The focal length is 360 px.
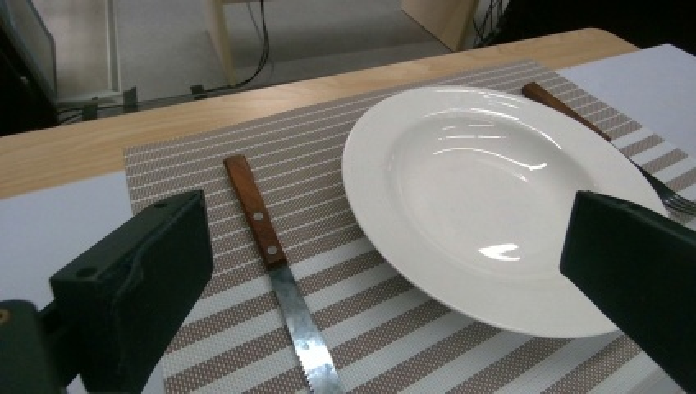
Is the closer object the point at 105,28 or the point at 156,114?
the point at 156,114

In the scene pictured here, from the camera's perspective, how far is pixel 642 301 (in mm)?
72

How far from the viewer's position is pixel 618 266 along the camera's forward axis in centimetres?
7.8

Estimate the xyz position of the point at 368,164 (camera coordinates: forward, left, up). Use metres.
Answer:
(0.239, -0.015, 0.021)

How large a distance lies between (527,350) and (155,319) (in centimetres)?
20.2

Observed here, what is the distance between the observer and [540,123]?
0.288m

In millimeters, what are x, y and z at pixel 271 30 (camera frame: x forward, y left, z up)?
(1967, 413, 922)

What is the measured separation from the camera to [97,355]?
5.5 centimetres

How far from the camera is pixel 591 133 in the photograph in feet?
0.905

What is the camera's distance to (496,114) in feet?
0.969

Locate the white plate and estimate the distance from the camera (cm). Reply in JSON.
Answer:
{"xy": [493, 197], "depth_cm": 26.6}

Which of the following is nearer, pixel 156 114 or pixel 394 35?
pixel 156 114

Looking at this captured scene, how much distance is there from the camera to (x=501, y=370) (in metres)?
0.191

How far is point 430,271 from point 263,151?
0.547 ft

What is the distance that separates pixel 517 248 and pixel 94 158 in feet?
1.111

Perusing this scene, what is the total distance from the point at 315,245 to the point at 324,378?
0.264 feet

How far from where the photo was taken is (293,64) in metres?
1.754

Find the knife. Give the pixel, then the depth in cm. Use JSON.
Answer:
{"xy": [274, 266], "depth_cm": 21.4}

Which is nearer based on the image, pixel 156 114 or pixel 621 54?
pixel 156 114
